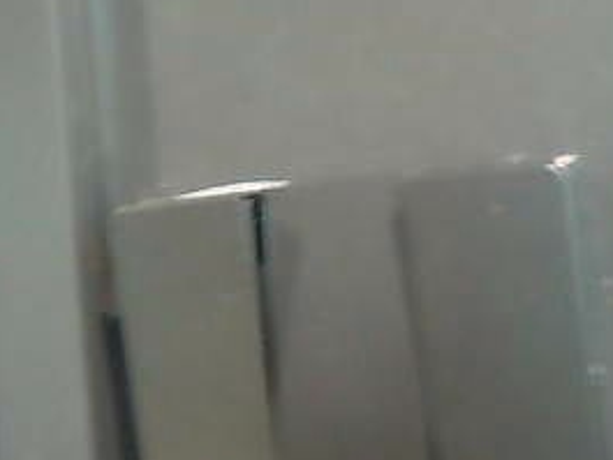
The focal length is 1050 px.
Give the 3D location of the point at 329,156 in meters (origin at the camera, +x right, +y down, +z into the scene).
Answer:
(0.004, -0.014, 0.198)

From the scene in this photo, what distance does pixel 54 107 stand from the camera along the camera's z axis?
20.8 cm

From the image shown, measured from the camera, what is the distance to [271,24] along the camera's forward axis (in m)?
0.200

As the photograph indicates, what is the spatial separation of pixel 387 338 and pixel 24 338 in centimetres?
7.8

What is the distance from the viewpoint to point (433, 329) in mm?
173

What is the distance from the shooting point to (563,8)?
18.4cm

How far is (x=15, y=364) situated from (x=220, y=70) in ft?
0.234

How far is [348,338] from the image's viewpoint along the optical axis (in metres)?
0.177

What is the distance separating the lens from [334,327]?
0.584 ft

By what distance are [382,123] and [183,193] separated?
0.042 meters

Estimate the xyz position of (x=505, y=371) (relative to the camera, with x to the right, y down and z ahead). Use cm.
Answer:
(3.2, 2.3, 16.9)

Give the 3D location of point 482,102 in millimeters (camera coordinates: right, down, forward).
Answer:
(32, -23, 189)

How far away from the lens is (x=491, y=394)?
0.559 feet

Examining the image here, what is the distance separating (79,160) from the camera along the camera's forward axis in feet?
0.684

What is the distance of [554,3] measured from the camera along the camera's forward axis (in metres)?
0.184
